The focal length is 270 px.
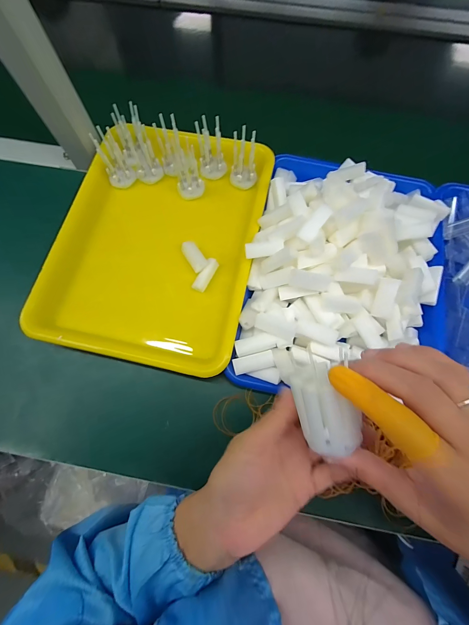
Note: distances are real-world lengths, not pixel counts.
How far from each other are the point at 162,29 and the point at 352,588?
1.366 m

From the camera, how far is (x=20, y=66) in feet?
0.954

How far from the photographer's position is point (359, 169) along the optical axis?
0.362 metres

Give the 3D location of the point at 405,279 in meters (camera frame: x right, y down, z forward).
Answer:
(0.197, -0.038, 0.312)

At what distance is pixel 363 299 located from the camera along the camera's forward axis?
32.3cm

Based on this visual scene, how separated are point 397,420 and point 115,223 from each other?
0.394 metres

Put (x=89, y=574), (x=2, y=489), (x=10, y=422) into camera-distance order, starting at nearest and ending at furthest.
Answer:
(x=89, y=574) < (x=10, y=422) < (x=2, y=489)

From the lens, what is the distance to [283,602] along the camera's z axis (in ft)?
0.628

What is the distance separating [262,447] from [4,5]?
45.3cm

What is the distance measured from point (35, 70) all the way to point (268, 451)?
0.448 meters

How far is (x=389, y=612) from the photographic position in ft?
0.665

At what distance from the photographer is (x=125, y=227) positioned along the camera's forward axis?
383 millimetres

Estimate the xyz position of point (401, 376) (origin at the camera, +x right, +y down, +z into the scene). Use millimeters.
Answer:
(98, 38, 159)

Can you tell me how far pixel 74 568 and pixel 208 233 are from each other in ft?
1.254

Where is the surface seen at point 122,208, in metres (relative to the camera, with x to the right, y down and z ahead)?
(-0.161, -0.149, 0.390)

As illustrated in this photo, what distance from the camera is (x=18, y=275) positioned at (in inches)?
17.63

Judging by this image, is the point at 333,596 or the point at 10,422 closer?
the point at 333,596

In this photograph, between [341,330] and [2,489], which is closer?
[341,330]

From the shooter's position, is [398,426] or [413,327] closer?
[398,426]

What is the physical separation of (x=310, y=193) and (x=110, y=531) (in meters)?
0.407

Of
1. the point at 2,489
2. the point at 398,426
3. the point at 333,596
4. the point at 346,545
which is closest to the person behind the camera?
the point at 398,426

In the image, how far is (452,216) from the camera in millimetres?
372

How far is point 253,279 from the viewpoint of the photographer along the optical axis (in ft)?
1.091
